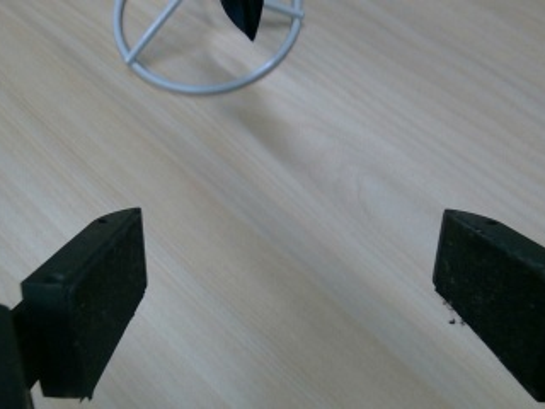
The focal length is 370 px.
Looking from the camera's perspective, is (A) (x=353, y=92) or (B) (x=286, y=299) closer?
(B) (x=286, y=299)

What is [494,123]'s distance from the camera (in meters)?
0.238

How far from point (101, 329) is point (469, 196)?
0.220m

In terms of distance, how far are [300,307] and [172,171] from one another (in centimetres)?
11.5

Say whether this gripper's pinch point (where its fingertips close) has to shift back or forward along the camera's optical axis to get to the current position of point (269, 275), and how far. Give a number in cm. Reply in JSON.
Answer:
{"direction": "forward", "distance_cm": 10.5}

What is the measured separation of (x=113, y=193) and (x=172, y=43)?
0.376ft

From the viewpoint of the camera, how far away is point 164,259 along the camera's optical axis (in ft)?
0.725

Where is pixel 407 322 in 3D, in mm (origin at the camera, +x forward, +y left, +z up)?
(210, -76, -66)

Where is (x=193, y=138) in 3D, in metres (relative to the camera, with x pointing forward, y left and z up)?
(0.240, 0.052, 0.043)

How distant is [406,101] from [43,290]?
236 millimetres

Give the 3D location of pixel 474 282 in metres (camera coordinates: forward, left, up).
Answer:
(0.085, -0.045, -0.017)

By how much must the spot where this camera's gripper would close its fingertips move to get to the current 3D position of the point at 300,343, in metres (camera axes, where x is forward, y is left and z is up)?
(0.096, -0.012, -0.071)

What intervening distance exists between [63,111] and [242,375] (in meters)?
0.208

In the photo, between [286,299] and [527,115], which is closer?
[286,299]

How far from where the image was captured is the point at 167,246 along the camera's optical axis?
223 millimetres

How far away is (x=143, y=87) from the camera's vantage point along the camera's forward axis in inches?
9.85

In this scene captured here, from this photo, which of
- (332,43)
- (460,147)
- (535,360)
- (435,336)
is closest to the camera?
(535,360)

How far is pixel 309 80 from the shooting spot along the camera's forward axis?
0.249 meters

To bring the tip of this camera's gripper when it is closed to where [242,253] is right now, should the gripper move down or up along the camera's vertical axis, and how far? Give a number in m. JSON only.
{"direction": "down", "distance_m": 0.023}

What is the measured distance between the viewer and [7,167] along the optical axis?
0.781 ft

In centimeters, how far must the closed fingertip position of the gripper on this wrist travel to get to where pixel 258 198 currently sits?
11.8

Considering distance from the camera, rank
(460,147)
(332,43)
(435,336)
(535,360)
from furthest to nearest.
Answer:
(332,43) > (460,147) > (435,336) > (535,360)

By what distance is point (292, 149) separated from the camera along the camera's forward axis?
0.237 metres

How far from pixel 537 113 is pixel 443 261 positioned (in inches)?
7.99

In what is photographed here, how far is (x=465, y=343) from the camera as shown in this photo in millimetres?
207

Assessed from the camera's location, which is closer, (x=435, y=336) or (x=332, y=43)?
(x=435, y=336)

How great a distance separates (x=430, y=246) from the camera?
0.221m
